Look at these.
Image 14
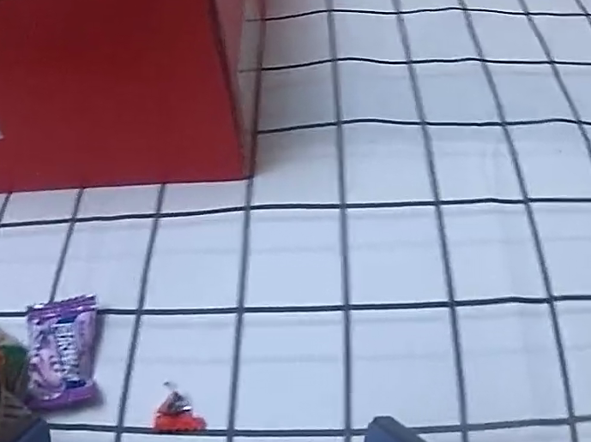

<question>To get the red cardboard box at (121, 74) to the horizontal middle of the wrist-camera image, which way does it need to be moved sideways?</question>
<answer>right</answer>
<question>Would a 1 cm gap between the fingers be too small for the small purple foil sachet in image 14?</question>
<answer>Yes</answer>
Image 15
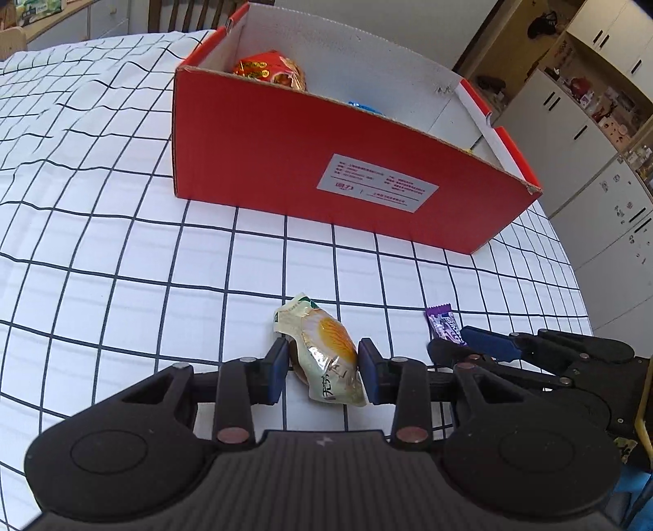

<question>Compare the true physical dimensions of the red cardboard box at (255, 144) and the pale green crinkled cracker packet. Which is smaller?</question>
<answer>pale green crinkled cracker packet</answer>
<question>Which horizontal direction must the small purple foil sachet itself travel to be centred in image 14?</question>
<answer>right</answer>
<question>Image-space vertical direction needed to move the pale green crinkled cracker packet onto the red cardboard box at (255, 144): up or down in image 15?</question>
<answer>up</answer>
